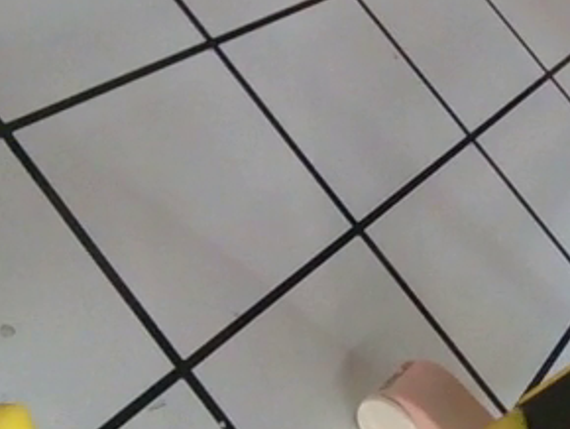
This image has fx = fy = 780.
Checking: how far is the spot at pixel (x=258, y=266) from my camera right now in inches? 11.6
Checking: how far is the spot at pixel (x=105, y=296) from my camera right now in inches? 10.3
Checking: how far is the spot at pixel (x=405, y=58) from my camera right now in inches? 15.5
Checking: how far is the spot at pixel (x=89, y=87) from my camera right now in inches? 11.6
